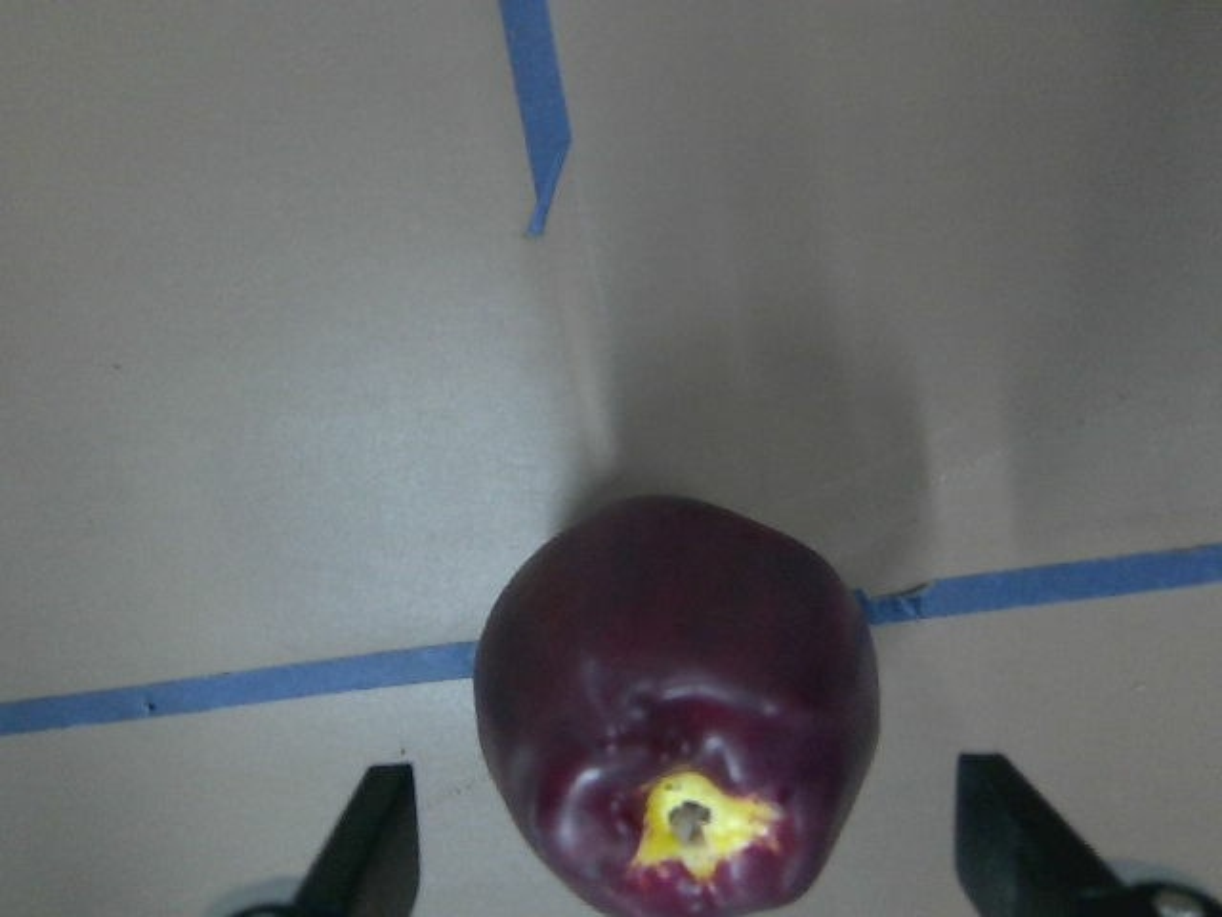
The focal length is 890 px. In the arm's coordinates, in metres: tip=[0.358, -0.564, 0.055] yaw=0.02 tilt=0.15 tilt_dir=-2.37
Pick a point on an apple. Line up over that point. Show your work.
Apple: at (676, 673)
Where the gripper would land: (680, 778)
Offset right in the image ≈ 0.000 m
Offset up in the image ≈ 0.025 m
Image right, in the arm's axes = (cos(yaw), sin(yaw)) = (cos(0.02), sin(0.02)) = (1.000, 0.020)
Image up, in the arm's axes = (-sin(yaw), cos(yaw)) = (-0.020, 1.000)
Move = offset right × image right + offset up × image up = 0.000 × (1.000, 0.020) + 0.025 × (-0.020, 1.000) = (-0.001, 0.025) m
Goal = tip + move = (0.358, -0.564) + (-0.001, 0.025) = (0.357, -0.539) m
Distance to move = √((-0.001)² + 0.025²) = 0.025 m
Already lined up (within 0.02 m)? 0.025 ≥ 0.02, so no
